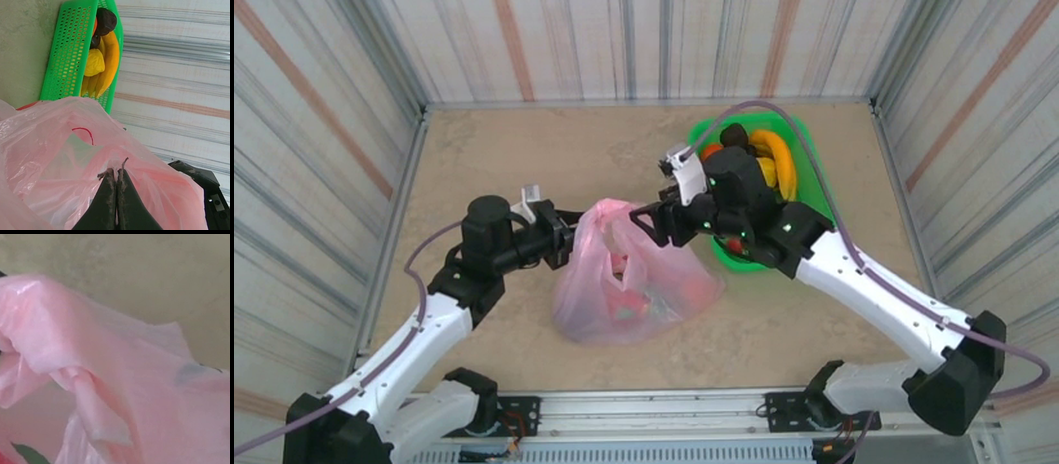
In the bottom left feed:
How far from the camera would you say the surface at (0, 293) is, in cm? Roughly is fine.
The depth is 14 cm.
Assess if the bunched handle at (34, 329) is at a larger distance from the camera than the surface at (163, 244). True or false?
false
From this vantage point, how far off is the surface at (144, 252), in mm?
Roughly 487 mm from the viewpoint.
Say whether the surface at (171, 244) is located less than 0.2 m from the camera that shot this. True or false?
false
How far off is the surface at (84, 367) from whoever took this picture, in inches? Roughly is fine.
The surface at (84, 367) sits about 5 in away.
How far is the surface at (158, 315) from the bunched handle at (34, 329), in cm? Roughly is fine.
My estimate is 32 cm.
